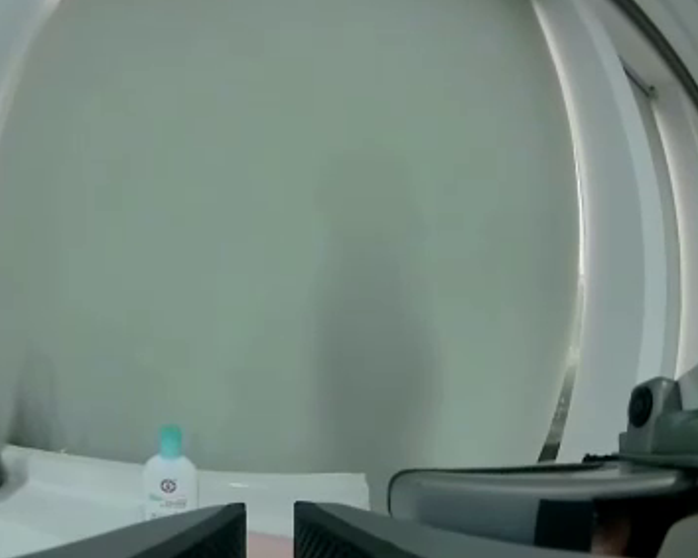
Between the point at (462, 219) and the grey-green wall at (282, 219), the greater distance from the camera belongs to the point at (462, 219).
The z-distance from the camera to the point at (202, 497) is 254 mm.
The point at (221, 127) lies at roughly 543 mm from the camera.
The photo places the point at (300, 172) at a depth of 582 mm.
